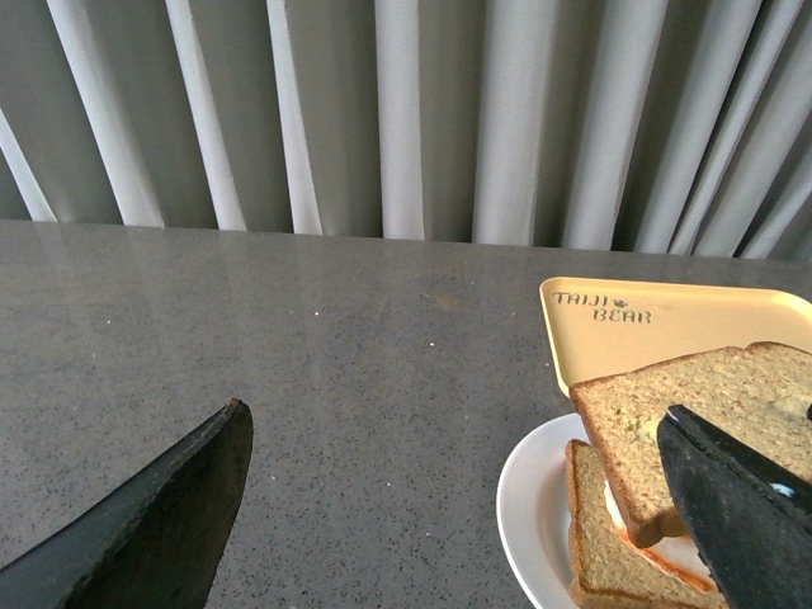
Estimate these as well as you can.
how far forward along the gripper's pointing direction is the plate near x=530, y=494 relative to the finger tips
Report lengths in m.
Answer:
0.154
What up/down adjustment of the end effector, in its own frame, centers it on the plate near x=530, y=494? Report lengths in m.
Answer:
down by 0.207
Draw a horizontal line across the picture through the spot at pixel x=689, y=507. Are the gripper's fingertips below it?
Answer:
no
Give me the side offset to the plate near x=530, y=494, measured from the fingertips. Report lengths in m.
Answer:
right by 0.075
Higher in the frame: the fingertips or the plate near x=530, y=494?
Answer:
the fingertips
